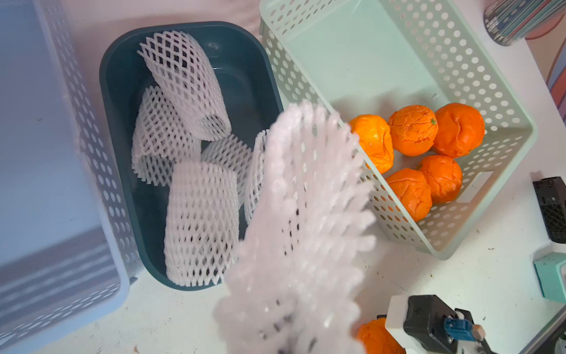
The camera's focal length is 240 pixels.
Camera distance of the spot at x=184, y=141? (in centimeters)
24.3 centimeters
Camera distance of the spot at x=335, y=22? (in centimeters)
37.5 centimeters
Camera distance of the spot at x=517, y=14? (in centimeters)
41.3 centimeters
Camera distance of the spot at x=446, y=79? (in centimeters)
38.6 centimeters
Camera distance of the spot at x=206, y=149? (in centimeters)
28.0 centimeters
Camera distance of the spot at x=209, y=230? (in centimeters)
20.8 centimeters
